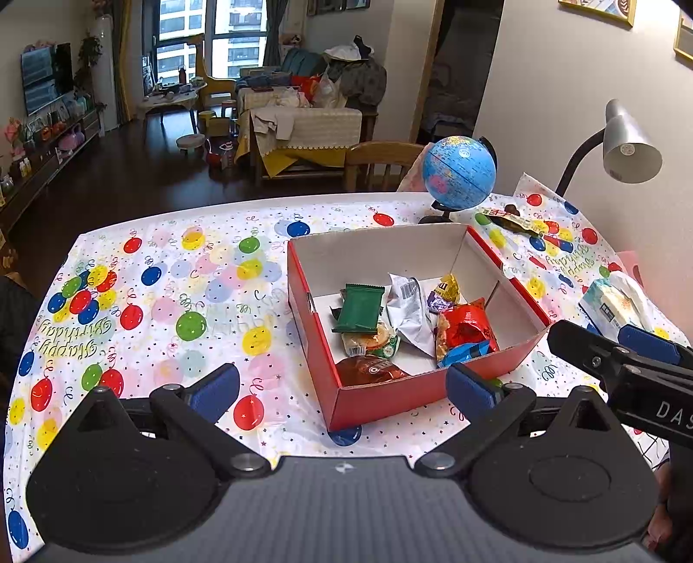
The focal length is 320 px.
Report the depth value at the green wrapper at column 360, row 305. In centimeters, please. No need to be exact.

Roughly 41cm from the viewpoint.

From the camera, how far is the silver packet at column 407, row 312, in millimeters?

I'd say 442mm.

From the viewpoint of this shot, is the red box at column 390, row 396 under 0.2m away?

no

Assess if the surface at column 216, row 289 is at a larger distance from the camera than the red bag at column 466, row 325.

yes

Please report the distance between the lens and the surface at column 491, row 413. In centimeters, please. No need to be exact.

8cm from the camera.

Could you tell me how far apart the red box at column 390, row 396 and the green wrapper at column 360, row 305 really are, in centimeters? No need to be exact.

15cm or so.

